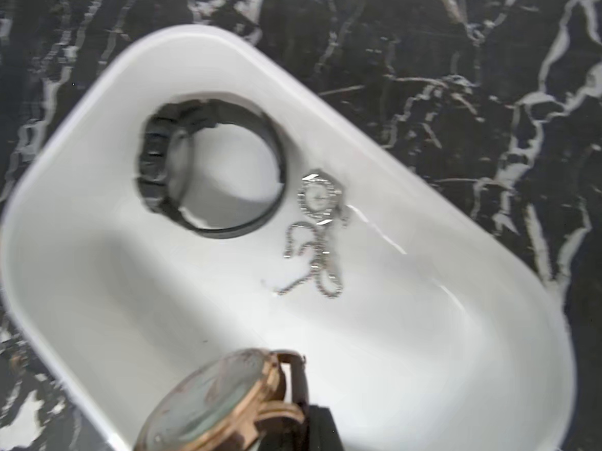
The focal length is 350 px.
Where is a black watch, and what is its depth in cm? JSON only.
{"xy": [165, 159], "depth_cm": 18.1}
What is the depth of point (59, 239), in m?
0.188
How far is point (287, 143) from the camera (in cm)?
21.5
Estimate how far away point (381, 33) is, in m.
0.228
